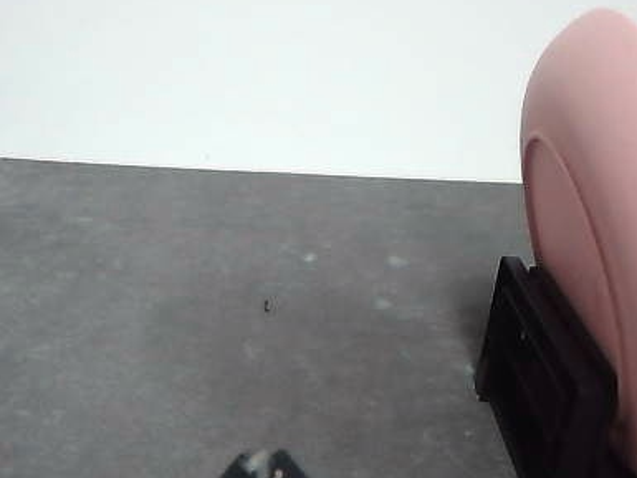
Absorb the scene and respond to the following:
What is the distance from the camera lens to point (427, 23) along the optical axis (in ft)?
2.288

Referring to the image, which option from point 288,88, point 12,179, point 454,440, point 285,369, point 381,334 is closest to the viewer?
point 454,440

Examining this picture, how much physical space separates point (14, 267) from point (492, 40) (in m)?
0.459

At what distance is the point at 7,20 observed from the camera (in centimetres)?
68.3

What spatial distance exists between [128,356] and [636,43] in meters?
0.288

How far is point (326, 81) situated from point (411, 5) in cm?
9.7

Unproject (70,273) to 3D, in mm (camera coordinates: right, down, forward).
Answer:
(-168, 23, 499)

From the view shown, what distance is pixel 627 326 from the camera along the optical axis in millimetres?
249

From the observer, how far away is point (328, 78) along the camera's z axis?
2.335ft

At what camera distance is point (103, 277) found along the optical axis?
497 mm

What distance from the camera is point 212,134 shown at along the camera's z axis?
72.7 centimetres

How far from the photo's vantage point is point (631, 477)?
29.9 centimetres

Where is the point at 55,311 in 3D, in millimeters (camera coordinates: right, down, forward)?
(-161, 44, 449)

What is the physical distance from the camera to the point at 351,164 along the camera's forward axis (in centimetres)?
74.2

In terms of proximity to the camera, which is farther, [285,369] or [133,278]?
[133,278]

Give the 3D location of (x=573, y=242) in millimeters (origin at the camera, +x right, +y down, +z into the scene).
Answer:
(96, 2, 294)

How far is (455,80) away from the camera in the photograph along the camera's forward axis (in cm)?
71.6

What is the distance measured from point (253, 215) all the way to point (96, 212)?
0.129 meters

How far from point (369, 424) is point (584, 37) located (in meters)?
0.197

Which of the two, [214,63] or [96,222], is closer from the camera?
[96,222]

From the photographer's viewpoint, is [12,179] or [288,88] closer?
[12,179]

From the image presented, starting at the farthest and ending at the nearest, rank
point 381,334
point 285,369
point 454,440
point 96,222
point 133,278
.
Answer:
point 96,222
point 133,278
point 381,334
point 285,369
point 454,440

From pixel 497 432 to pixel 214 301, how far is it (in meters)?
0.195
